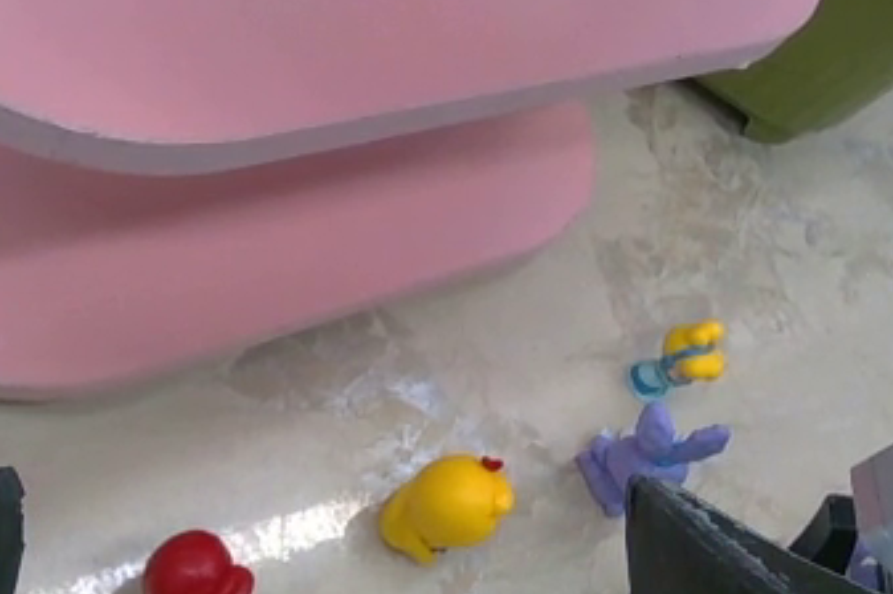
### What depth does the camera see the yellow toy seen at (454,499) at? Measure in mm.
409 millimeters

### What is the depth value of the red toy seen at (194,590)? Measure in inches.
14.0 inches

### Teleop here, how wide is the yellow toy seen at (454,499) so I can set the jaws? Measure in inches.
1.3 inches

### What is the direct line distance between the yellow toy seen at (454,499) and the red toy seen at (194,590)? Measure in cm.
11.0 centimeters

